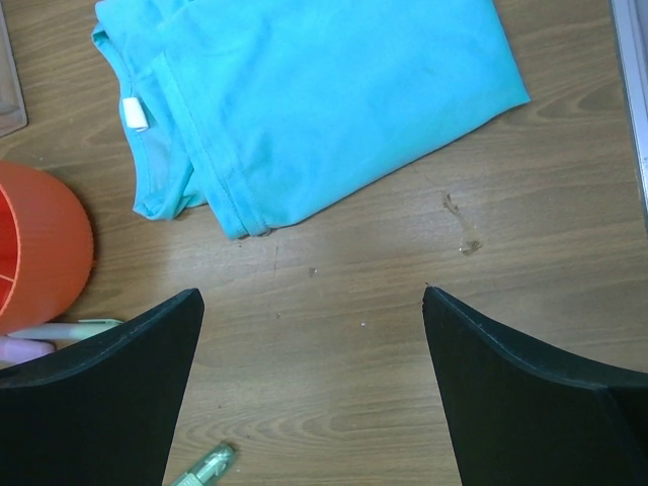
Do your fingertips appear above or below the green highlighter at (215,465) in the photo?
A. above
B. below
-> A. above
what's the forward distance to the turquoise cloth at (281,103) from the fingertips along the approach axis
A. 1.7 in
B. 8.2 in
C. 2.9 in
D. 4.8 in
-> B. 8.2 in
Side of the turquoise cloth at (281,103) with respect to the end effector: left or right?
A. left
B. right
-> A. left
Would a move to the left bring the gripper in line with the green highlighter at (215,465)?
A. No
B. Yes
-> B. Yes
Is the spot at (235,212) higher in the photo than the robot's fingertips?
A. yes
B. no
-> A. yes
